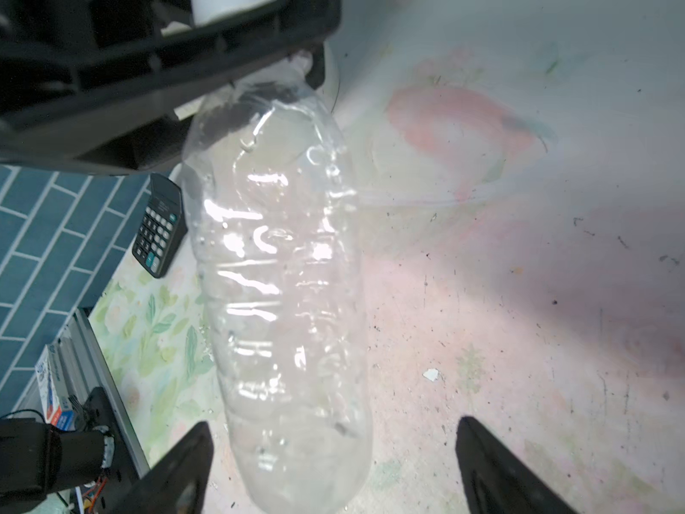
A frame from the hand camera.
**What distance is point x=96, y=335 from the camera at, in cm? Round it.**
50 centimeters

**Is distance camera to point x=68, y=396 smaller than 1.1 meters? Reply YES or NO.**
YES

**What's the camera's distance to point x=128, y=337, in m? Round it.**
0.46 meters

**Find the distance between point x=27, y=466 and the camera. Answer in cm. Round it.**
29 centimeters

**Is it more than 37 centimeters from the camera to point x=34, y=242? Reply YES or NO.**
YES

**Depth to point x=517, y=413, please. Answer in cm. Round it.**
21 centimeters

